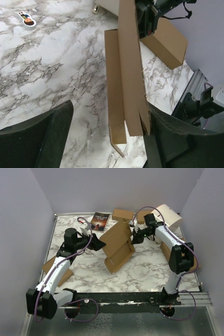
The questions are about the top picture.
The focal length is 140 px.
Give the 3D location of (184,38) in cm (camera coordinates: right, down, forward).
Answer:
(35.8, -22.6, 68.6)

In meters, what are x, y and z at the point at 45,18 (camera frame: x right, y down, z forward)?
(-0.200, -0.195, 0.418)

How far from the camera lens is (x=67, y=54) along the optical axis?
1.358 feet

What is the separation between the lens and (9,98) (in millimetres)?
306

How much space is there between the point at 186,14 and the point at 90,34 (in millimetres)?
491

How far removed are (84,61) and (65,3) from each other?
0.738 ft

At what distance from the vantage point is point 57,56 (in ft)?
1.298

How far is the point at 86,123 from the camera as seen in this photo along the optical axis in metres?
0.371

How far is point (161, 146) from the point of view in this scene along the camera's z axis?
8.6 cm

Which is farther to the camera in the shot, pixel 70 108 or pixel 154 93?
pixel 154 93

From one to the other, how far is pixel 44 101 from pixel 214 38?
755mm

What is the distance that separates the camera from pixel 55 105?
348mm

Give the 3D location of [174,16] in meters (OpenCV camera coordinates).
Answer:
(0.313, -0.338, 0.700)

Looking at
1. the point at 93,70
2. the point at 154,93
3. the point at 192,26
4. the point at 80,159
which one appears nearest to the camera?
the point at 80,159

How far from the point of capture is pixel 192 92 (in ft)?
2.179

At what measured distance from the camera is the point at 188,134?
5.7 centimetres

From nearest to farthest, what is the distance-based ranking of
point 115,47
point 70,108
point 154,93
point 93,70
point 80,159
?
point 70,108 < point 115,47 < point 80,159 < point 93,70 < point 154,93

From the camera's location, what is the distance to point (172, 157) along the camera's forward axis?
0.227 ft

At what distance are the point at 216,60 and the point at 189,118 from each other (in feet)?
1.152

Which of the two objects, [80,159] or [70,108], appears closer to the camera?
[70,108]

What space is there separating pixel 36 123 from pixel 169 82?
598mm

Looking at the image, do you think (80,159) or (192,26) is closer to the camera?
(80,159)

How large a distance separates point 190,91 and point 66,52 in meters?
0.577
